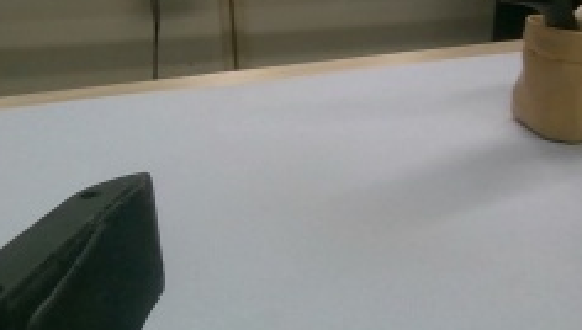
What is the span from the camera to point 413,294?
8.97 inches

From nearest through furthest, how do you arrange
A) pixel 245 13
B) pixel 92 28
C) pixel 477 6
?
pixel 92 28
pixel 245 13
pixel 477 6

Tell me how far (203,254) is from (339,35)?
1.498 meters

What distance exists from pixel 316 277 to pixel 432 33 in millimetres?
1680

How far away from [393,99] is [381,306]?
239 millimetres

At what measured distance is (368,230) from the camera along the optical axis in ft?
0.890

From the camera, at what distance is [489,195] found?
0.296 meters

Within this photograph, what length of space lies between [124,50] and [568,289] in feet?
4.629

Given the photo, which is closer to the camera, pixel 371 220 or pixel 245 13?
pixel 371 220

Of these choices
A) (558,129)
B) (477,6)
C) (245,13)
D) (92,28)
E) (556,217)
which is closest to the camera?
(556,217)

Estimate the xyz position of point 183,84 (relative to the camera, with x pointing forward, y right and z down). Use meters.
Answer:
(0.531, -0.102, -0.078)

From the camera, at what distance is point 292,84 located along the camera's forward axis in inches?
18.12

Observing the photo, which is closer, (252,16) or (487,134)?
(487,134)

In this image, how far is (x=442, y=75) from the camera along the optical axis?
1.569 ft

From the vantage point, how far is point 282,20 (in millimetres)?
1600

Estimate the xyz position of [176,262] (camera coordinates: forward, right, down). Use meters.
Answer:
(0.256, -0.052, 0.045)

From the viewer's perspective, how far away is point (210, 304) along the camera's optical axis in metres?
0.230

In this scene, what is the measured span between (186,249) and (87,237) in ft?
0.626

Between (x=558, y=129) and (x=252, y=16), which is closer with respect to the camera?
(x=558, y=129)

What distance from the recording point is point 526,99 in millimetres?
358

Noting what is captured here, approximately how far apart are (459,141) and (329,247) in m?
0.150

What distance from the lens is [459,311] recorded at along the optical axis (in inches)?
8.55

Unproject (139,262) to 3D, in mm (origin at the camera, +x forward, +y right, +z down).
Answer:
(91, -25, 16)
